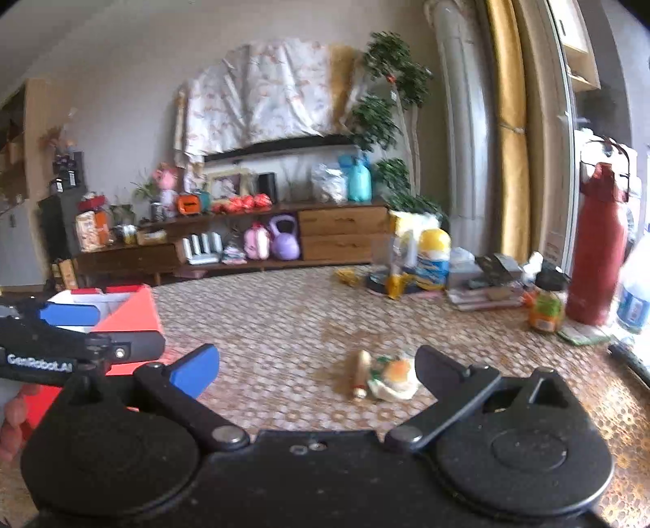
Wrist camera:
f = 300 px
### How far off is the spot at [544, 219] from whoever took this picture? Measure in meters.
1.20

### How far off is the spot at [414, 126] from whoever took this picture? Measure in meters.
1.54

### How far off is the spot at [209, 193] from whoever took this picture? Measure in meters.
1.90

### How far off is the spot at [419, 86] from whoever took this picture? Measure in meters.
1.39

